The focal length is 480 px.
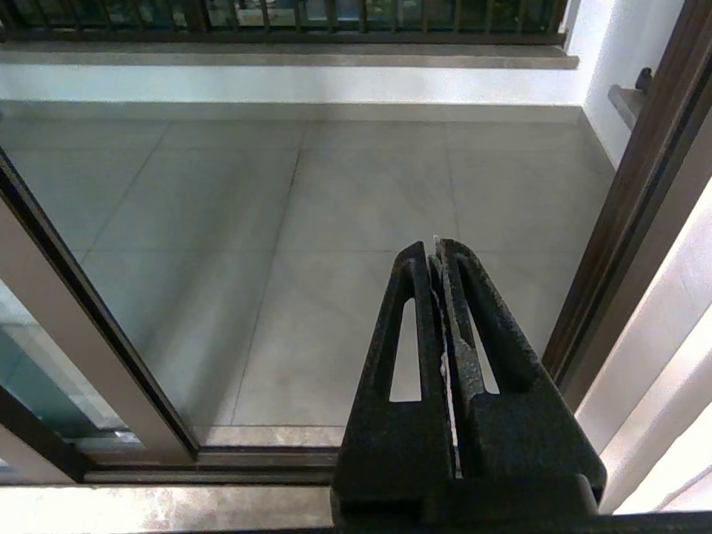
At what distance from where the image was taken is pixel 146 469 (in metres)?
1.145

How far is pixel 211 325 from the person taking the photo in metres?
1.284

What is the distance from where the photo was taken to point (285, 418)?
1097 mm

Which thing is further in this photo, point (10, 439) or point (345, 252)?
point (345, 252)

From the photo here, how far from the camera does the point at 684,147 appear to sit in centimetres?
39.0

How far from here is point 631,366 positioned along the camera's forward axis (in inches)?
21.71

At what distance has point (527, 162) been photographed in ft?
5.323

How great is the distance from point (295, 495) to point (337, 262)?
62.9 centimetres

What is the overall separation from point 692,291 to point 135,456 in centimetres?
117.4

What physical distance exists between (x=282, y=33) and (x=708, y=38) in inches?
79.23

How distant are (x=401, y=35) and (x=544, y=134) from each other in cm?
78.1

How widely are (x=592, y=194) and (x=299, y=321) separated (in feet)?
3.394

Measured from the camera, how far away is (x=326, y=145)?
5.804 ft

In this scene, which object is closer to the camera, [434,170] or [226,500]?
[226,500]

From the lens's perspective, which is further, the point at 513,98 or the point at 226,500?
the point at 513,98

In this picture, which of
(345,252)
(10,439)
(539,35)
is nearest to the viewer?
(10,439)

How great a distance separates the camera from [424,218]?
1.480m

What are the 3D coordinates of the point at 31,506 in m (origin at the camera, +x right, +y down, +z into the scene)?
(-0.741, 0.548, 1.119)

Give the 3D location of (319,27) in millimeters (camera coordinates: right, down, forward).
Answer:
(-158, -1049, 2064)

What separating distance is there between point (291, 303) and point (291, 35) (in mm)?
1355

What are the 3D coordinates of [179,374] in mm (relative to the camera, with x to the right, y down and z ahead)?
(-436, 268, 1196)

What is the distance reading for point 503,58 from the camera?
1.880m

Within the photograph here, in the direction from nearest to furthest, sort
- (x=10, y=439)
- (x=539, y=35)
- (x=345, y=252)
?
(x=10, y=439)
(x=345, y=252)
(x=539, y=35)
